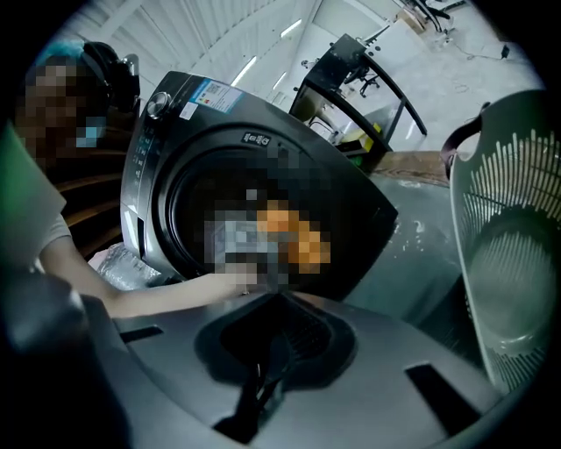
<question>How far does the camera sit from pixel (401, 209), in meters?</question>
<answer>0.396 meters</answer>
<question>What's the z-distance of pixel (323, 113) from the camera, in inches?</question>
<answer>32.6 inches</answer>
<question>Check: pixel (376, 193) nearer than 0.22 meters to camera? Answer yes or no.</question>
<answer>No</answer>
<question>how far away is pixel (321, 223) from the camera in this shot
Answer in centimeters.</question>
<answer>33.4 centimeters</answer>
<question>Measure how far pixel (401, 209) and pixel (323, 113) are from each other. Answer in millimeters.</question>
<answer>936 millimeters</answer>
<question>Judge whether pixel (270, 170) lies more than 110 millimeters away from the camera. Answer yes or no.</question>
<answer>Yes</answer>
